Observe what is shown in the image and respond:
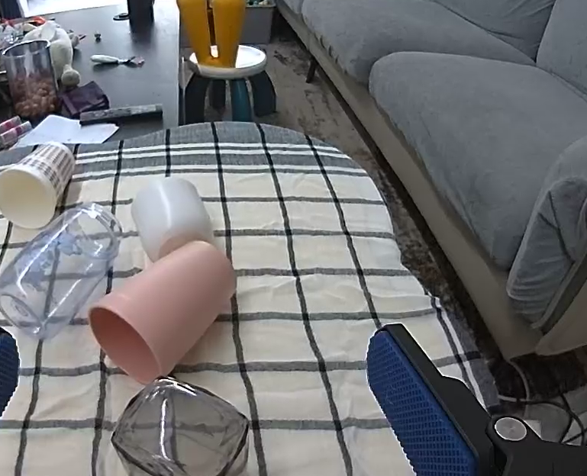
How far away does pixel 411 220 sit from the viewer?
1262mm

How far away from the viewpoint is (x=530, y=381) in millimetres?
876

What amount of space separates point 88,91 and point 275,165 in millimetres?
534

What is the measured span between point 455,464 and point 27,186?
45.6cm

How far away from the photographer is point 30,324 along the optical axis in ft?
1.075

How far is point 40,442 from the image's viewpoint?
27.8 cm

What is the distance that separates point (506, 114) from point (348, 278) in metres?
0.661

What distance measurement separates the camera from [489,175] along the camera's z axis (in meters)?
0.758

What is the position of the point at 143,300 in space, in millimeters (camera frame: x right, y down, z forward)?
(-101, 44, 308)

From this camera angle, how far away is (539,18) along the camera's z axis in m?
1.270

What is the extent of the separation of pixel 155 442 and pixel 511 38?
1.616 meters

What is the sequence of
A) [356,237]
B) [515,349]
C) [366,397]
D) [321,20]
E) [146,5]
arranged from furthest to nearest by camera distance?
[321,20] > [146,5] > [515,349] > [356,237] > [366,397]

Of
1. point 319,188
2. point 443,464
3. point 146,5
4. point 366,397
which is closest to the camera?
point 443,464

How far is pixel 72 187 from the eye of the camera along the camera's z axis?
19.56 inches

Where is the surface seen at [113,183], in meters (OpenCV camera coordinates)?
(-0.205, -0.062, 0.508)

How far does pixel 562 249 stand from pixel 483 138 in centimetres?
31.6

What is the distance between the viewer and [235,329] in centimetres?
37.8

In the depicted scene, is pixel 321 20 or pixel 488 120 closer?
pixel 488 120

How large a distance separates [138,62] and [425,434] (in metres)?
1.122

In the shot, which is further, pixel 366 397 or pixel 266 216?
pixel 266 216

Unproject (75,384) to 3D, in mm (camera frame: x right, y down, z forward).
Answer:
(-161, 116, 319)

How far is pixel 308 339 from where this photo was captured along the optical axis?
37.6 centimetres

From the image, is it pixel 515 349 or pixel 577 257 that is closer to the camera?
pixel 577 257
